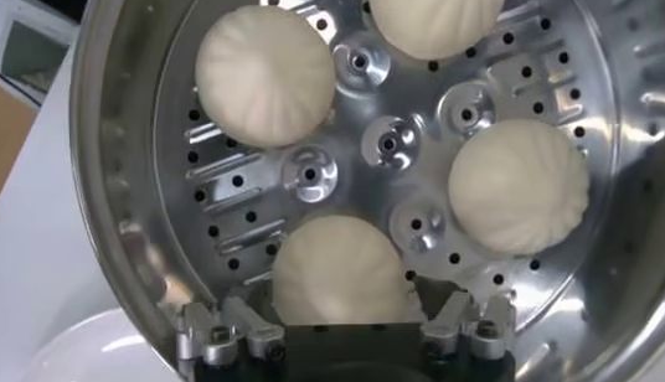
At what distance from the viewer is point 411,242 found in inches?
9.91

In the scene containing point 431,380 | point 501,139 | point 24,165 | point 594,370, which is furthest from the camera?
point 24,165

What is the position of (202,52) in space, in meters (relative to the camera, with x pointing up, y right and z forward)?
(0.070, -0.066, 0.208)

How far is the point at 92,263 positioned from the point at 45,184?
88 millimetres

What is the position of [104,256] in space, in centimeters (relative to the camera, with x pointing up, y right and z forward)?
(-2.8, -9.7, 17.3)

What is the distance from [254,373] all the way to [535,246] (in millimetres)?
157

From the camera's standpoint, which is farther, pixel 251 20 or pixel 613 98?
pixel 613 98

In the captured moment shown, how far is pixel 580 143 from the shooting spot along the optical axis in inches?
9.97

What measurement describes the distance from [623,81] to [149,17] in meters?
0.269

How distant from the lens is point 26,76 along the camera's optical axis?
0.924 m

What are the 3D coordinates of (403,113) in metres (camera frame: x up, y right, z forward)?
(0.047, 0.044, 0.251)

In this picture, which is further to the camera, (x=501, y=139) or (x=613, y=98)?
(x=613, y=98)

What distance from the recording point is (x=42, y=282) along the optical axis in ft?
1.280

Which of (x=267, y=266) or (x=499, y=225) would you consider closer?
(x=499, y=225)

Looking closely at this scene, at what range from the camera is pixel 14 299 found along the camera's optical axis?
15.33 inches

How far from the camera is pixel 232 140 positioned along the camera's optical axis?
0.818ft

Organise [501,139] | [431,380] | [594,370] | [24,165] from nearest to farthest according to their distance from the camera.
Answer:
[431,380] → [594,370] → [501,139] → [24,165]

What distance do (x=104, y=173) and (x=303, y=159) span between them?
0.356 feet

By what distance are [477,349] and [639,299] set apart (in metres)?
0.103

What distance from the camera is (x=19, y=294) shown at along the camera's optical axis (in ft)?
1.278

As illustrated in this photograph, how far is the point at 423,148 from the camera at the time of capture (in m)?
0.251

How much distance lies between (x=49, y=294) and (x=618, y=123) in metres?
0.493

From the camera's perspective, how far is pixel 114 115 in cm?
19.8
